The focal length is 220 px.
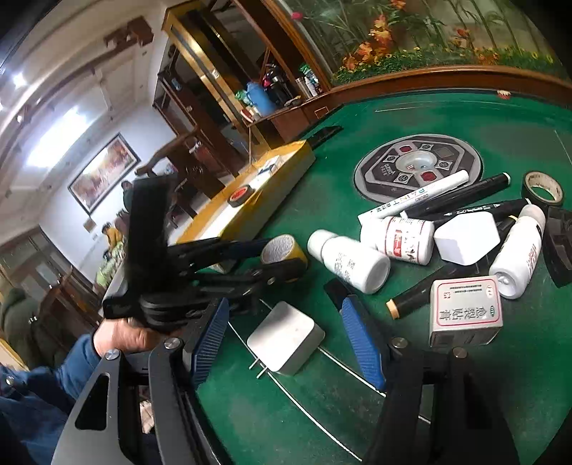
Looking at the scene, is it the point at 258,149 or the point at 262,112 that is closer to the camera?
the point at 262,112

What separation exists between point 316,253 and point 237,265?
133 millimetres

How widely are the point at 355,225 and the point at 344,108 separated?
1.965ft

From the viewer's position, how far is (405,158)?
0.268 meters

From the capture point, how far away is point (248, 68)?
5.885 ft

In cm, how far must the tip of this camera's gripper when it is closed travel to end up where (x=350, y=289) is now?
7.3

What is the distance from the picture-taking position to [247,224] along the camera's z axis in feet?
0.993

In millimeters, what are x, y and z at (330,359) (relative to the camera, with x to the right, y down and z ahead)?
(34, 89, 146)

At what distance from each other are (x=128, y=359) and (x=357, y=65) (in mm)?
1583

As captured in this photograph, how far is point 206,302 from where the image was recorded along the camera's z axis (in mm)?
131

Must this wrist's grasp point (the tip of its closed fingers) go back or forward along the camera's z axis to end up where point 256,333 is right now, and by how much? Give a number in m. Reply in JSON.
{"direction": "forward", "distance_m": 0.040}

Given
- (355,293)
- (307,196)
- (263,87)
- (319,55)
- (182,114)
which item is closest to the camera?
(355,293)

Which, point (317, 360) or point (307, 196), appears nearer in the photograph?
point (317, 360)

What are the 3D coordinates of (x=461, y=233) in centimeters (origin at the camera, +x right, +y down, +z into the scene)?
(12.6, -0.5, 12.0)

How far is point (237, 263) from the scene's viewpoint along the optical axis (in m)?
0.292

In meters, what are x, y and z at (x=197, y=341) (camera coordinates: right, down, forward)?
(-0.036, 0.041, 0.078)

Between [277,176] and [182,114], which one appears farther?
[182,114]

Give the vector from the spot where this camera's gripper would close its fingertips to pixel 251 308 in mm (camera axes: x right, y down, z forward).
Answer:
(-24, 9, 15)

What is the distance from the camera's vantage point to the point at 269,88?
1522mm

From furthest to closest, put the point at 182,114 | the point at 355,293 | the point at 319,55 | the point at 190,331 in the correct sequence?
the point at 182,114 > the point at 319,55 > the point at 355,293 > the point at 190,331

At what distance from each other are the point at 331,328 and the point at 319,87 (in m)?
1.669

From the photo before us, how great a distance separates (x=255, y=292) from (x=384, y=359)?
0.325ft

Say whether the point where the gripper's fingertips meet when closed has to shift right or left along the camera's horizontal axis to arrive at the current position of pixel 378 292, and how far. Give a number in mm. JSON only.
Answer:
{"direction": "right", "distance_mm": 75}

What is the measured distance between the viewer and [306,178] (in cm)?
37.8

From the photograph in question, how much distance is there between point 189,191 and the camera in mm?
3935

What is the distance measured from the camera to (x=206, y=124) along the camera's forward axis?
10.790ft

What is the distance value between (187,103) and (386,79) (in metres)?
3.485
